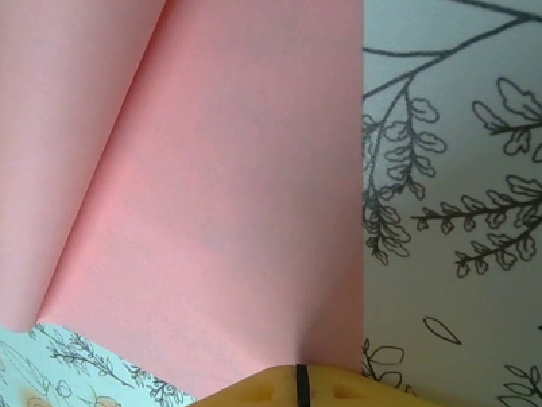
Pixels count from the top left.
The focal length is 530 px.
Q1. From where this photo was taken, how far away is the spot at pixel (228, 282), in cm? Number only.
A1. 9.4

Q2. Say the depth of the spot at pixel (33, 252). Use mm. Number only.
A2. 111

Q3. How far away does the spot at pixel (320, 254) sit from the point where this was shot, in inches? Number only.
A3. 3.1

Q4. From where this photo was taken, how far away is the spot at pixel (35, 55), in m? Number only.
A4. 0.075

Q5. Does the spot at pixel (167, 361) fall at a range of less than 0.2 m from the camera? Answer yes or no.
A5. Yes.

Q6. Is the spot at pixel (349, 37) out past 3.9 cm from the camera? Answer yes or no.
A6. Yes.

